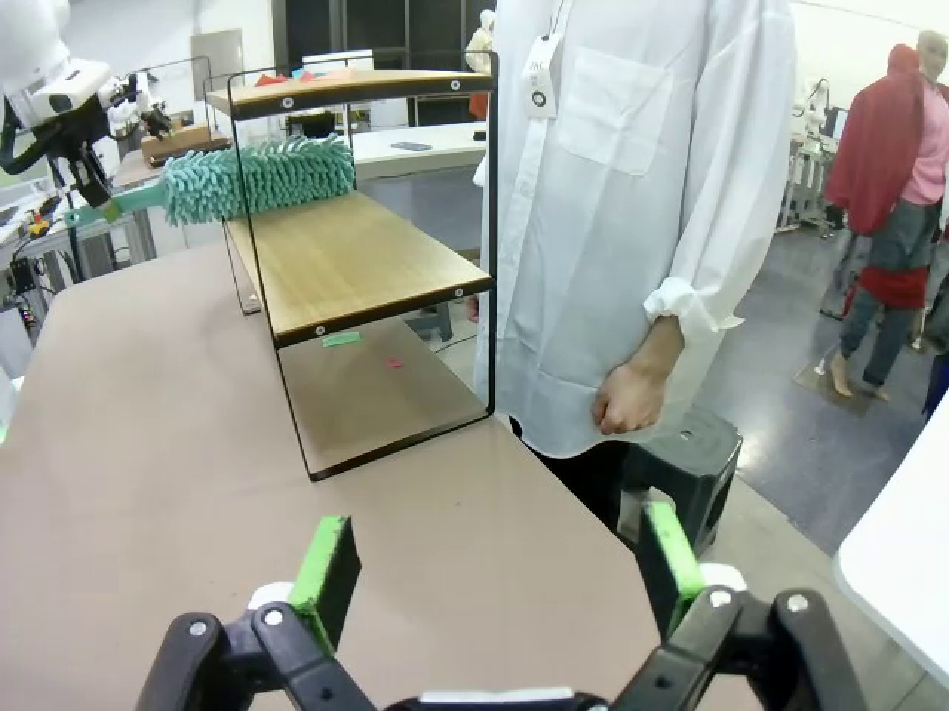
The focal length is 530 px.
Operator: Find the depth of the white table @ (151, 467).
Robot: ~50 centimetres
